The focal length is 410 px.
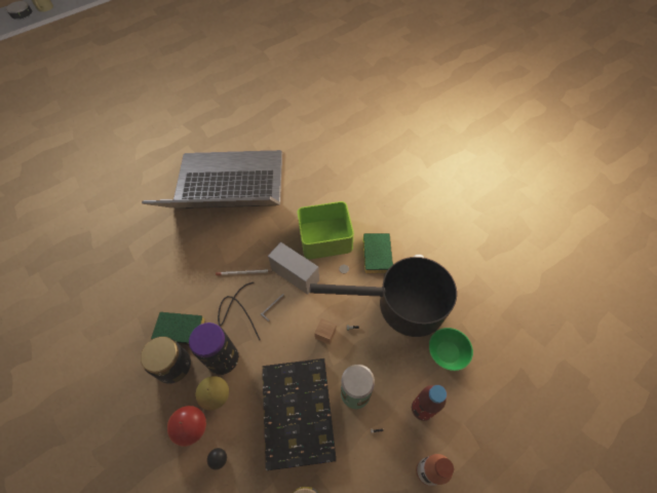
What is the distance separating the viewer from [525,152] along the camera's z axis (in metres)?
1.271

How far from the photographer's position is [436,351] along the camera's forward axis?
37.22 inches

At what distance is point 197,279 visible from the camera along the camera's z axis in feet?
3.472

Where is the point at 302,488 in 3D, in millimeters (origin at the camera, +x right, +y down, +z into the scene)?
(-48, 441, 740)

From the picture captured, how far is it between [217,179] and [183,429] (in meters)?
0.701

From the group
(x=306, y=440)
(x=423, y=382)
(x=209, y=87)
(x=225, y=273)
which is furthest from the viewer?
(x=209, y=87)

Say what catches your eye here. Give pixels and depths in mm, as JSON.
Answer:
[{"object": "jar", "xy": [214, 348], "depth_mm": 812}, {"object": "book", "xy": [297, 415], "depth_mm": 858}, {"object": "sponge", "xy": [177, 326], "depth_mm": 968}, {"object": "can", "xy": [356, 386], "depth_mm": 794}]

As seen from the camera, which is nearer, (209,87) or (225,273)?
(225,273)

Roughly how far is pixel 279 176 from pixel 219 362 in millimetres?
592

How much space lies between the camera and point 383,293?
36.46 inches

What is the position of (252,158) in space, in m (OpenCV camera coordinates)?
(-0.238, -0.273, 1.261)

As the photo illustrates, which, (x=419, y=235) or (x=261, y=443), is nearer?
(x=261, y=443)

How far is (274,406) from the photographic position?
86.8cm

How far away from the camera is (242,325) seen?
99.2cm

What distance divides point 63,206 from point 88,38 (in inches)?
34.01

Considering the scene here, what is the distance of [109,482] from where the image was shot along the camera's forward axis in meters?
0.823

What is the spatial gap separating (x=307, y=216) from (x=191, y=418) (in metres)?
0.566

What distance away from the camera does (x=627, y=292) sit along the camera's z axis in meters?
1.020
